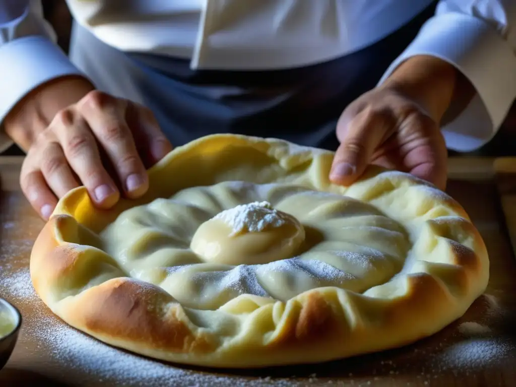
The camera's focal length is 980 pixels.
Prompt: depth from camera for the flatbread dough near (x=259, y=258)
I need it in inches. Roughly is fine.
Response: 27 inches

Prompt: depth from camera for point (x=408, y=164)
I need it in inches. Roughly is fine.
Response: 34 inches

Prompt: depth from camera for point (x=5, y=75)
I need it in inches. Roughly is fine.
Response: 36 inches

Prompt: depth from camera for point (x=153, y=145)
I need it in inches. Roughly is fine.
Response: 33 inches

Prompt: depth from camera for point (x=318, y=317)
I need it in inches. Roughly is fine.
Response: 24 inches

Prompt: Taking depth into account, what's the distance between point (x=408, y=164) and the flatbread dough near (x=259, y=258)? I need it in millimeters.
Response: 219 millimeters

